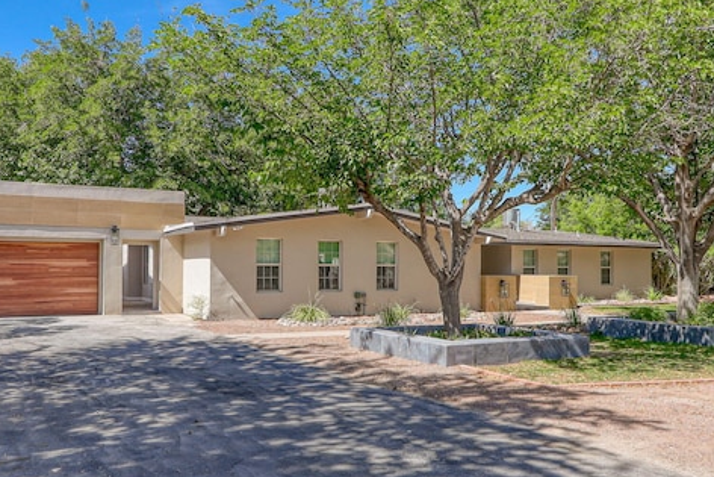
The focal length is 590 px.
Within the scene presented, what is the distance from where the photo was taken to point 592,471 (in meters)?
5.31

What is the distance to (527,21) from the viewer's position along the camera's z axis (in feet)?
34.9

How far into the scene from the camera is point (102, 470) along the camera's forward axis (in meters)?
4.93

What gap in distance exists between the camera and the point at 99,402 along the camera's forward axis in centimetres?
738

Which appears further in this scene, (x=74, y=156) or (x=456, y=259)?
(x=74, y=156)

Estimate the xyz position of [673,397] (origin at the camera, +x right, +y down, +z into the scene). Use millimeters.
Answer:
(4397, 2219, 8518)

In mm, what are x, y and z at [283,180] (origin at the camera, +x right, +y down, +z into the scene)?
(-1437, -1115, 11404)

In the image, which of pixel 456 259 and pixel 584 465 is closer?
pixel 584 465

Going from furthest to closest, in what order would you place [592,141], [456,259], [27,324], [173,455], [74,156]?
1. [74,156]
2. [27,324]
3. [456,259]
4. [592,141]
5. [173,455]

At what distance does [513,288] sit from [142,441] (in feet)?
61.2

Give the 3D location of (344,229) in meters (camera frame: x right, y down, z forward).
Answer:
(-0.45, -0.30, 19.76)

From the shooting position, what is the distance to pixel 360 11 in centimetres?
1144

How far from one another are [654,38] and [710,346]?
6.80 meters

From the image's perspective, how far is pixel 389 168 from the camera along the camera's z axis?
10.8 metres

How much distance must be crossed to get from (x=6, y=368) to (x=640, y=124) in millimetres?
12014

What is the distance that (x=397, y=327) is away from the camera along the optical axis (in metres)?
13.1

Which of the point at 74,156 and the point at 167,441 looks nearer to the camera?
the point at 167,441

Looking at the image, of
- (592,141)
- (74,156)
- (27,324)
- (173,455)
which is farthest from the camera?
(74,156)

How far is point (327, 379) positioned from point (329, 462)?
4022mm

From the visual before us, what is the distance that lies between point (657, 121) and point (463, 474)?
9007 millimetres

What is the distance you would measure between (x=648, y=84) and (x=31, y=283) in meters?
17.7

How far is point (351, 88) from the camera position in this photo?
11420mm

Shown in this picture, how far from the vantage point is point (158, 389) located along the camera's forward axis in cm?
819
